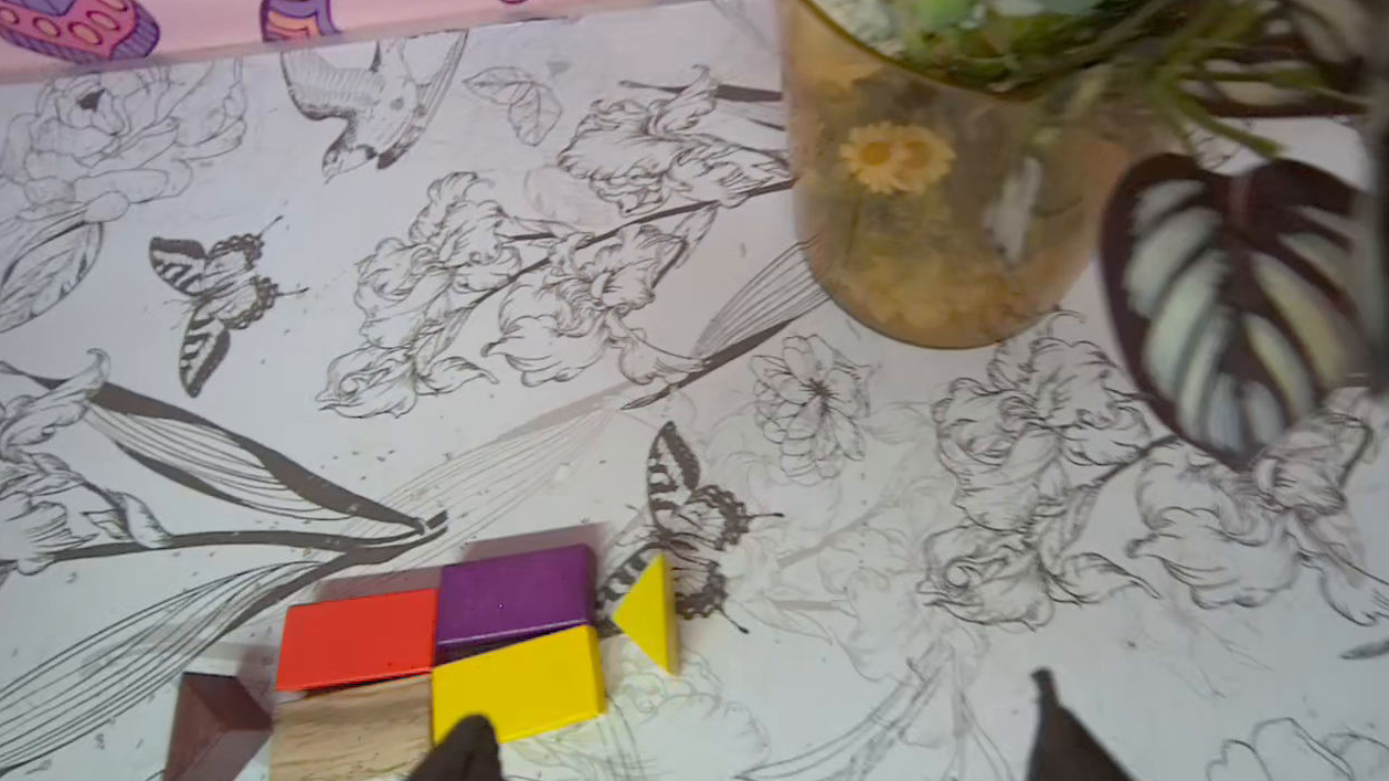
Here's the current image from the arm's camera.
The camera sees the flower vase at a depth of 27 cm.
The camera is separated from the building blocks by 29 cm.
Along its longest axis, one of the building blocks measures 6 cm.
